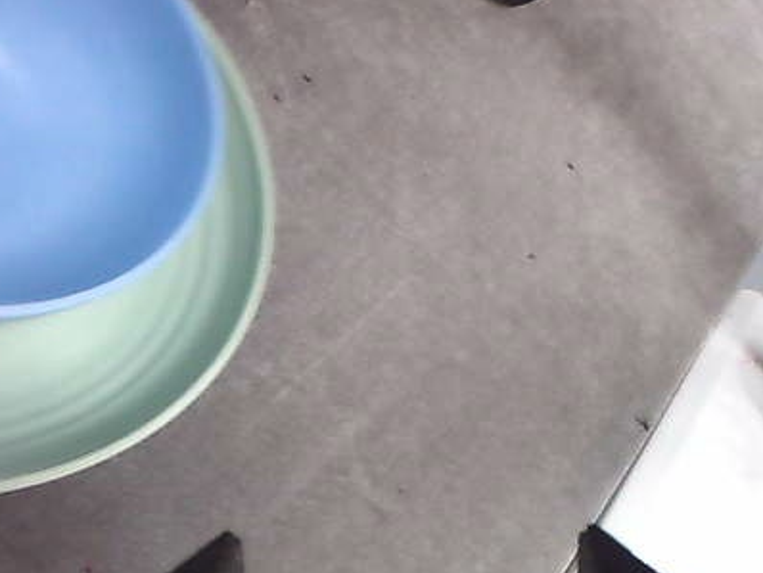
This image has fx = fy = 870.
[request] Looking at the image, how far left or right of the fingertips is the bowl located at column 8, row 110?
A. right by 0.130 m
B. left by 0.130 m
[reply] B
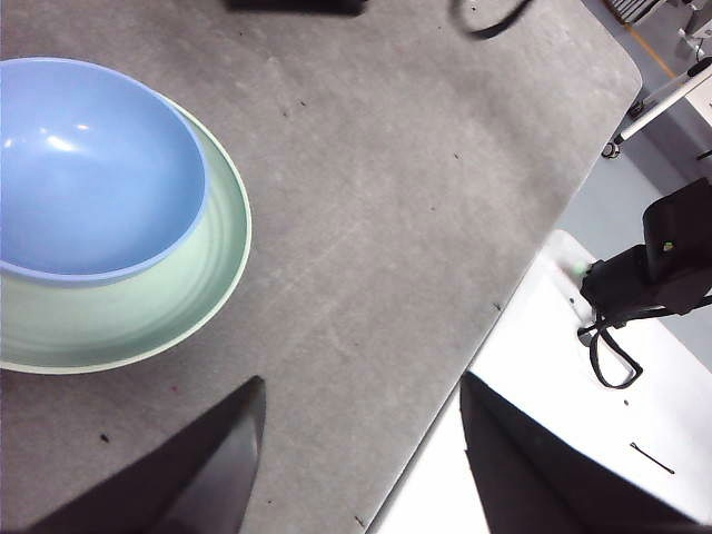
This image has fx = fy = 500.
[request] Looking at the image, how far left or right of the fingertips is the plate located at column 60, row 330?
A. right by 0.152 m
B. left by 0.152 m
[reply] B
